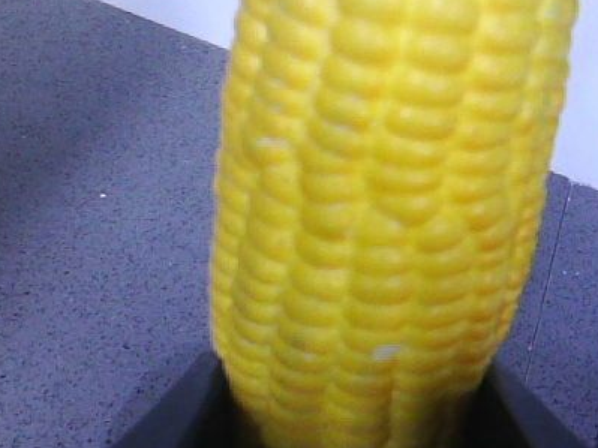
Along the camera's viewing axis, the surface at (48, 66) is 0.561 meters out.
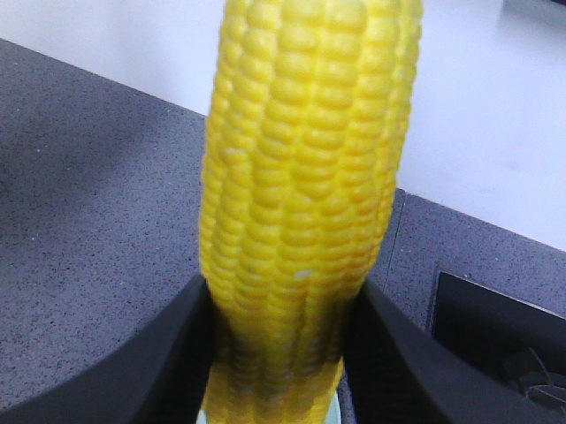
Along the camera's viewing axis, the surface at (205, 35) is 0.477 meters out.
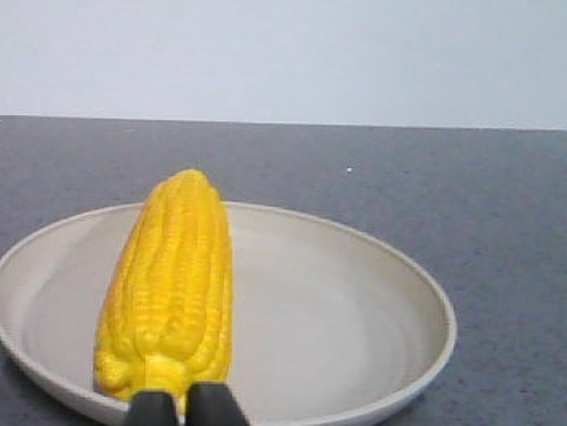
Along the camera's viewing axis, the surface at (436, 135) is 0.684 meters out.
